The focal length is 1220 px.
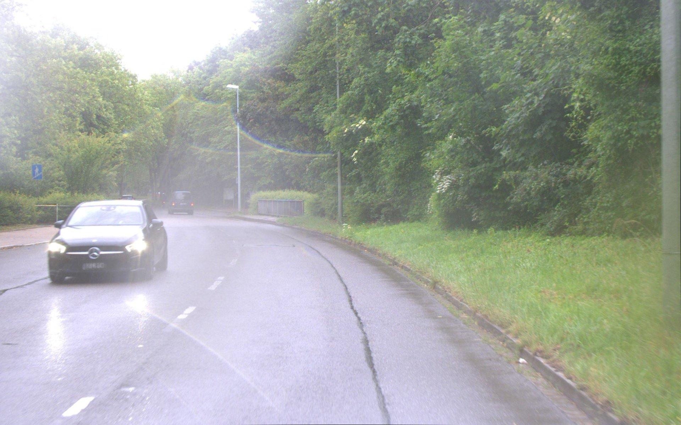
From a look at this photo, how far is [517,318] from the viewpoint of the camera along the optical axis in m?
12.7

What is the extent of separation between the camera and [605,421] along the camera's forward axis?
790cm

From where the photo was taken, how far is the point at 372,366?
1066cm

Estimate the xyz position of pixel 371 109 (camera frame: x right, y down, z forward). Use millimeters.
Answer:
(1174, -3446, 42489)

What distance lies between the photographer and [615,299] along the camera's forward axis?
527 inches

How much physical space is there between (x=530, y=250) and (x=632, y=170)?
11.4 ft

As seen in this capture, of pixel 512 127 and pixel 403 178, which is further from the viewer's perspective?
pixel 403 178

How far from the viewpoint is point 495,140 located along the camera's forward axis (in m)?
30.1

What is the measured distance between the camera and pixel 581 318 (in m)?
11.5

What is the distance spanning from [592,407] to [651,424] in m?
1.26

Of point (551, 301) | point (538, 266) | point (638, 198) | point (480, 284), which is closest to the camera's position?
point (551, 301)

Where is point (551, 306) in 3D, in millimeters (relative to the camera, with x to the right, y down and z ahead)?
(2143, 980, 12220)

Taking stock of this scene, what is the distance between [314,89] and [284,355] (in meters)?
38.6

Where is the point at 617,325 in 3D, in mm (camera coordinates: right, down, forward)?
(2300, 959, 10000)

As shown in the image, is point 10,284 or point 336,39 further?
point 336,39

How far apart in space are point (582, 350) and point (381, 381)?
171 cm

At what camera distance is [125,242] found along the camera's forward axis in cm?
2150

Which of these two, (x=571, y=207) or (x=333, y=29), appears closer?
(x=571, y=207)

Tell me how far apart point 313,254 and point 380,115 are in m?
15.3

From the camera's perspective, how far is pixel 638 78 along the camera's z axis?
2060 centimetres

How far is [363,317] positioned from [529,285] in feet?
6.84

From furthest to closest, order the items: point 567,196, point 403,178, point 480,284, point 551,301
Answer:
point 403,178 → point 567,196 → point 480,284 → point 551,301

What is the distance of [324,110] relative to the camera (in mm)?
51597
